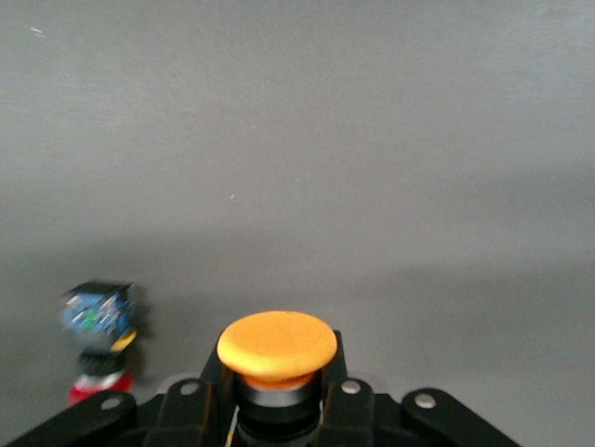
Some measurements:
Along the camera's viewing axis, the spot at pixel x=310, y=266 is 29.4 centimetres out.
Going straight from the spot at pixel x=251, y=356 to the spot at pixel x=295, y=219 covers 16.3 centimetres.
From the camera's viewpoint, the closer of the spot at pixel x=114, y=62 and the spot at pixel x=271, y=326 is the spot at pixel x=271, y=326.
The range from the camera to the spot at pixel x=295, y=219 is 28.8 centimetres.
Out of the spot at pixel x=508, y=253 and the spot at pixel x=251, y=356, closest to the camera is the spot at pixel x=251, y=356.
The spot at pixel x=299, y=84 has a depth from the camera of 26.8 centimetres.
